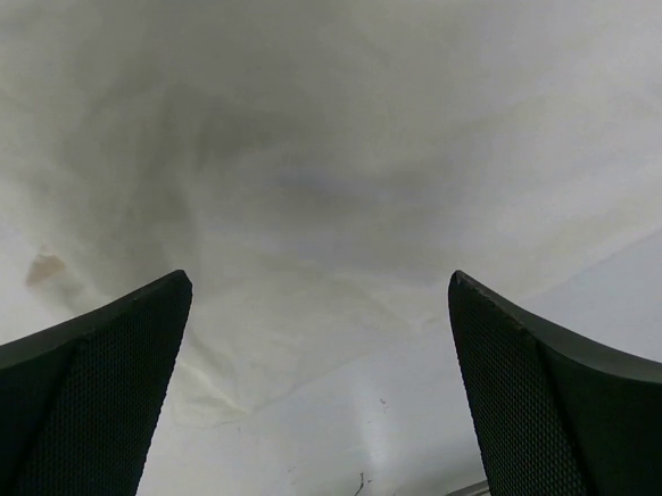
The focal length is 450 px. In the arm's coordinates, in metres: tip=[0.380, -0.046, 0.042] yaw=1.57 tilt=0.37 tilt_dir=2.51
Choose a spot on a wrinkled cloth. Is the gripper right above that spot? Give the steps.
Wrinkled cloth: pixel (334, 121)
Where the gripper would land: (302, 231)
Offset right in the image ≈ 0.011 m
Offset up in the image ≈ 0.044 m
Image right, in the arm's axes = (cos(yaw), sin(yaw)) = (cos(1.57), sin(1.57)) = (0.001, 1.000)
Image up, in the arm's axes = (-sin(yaw), cos(yaw)) = (-1.000, 0.001)
Move = offset right × image right + offset up × image up = 0.011 × (0.001, 1.000) + 0.044 × (-1.000, 0.001) = (-0.044, 0.011) m
New position = tip + move = (0.380, -0.046) + (-0.044, 0.011) = (0.336, -0.035) m
Distance to move = √((-0.044)² + 0.011²) = 0.045 m
Lined up (within 0.02 m)? 0.045 ≥ 0.02, so no
